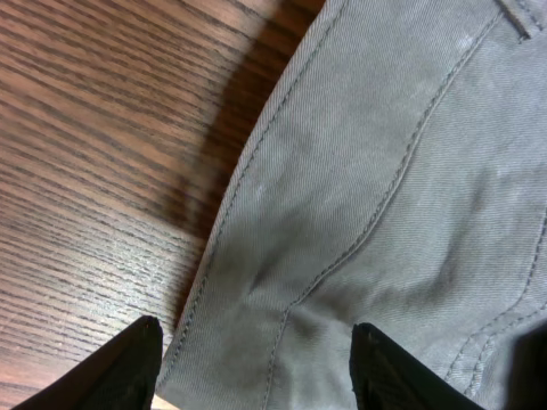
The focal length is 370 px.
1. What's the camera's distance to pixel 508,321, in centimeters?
14.8 centimeters
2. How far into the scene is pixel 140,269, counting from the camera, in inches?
4.9 inches
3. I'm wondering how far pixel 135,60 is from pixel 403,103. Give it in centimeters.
8.0 centimeters
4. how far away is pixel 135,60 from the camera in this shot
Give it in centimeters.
10.1 centimeters
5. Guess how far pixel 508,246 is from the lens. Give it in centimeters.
13.7 centimeters
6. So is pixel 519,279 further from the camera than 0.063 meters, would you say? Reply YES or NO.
YES
